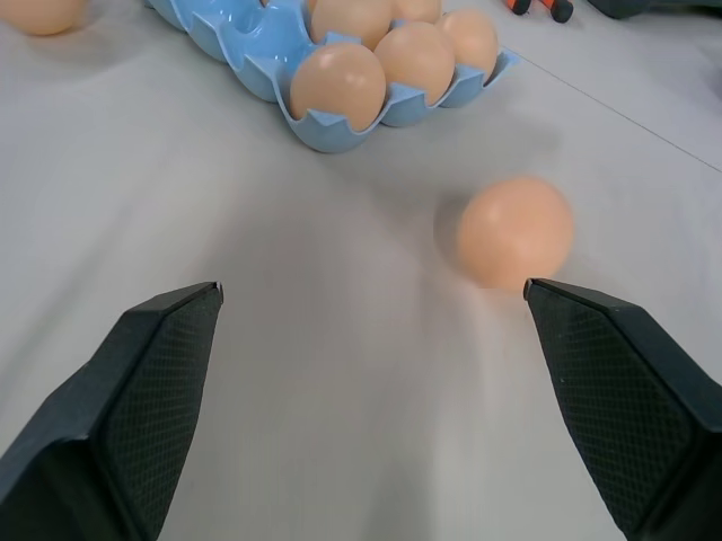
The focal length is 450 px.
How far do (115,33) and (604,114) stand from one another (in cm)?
29.6

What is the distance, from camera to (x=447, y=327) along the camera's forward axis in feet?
0.535

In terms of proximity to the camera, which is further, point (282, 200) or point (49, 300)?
point (282, 200)

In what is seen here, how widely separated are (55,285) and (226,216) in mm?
63

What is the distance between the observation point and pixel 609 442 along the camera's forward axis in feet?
0.236

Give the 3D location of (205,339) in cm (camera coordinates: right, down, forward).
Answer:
(-3.1, 1.5, 9.2)

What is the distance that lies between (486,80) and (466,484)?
0.206 metres

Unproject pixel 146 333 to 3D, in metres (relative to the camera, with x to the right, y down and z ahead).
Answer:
(-0.033, 0.010, 0.069)

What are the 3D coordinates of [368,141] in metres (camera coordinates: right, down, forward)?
(0.006, -0.065, 0.225)

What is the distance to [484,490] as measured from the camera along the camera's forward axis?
0.126 metres

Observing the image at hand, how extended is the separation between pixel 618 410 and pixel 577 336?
16mm

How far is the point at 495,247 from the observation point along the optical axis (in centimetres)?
15.7

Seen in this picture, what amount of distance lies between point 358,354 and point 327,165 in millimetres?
97

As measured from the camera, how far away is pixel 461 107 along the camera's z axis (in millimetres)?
259

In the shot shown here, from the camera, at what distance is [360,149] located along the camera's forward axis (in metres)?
0.220

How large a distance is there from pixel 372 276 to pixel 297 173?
0.063 metres

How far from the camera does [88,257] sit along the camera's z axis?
0.150 meters

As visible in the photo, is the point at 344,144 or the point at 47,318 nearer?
the point at 47,318

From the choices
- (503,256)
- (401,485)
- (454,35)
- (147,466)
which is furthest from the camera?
(454,35)

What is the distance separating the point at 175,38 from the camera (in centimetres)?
23.2

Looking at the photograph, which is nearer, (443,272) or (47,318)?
(47,318)

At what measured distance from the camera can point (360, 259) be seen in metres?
0.179

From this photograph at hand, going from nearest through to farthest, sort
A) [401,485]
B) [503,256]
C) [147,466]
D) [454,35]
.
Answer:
[147,466] < [401,485] < [503,256] < [454,35]
